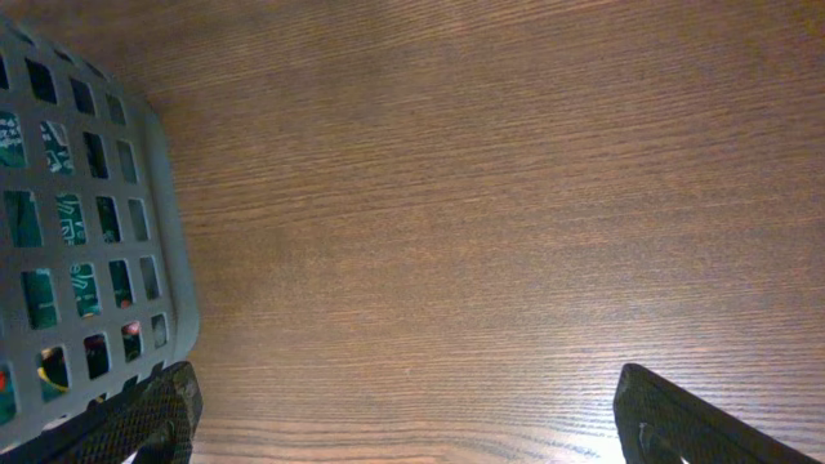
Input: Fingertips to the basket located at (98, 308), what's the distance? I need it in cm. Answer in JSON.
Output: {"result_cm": 21.3}
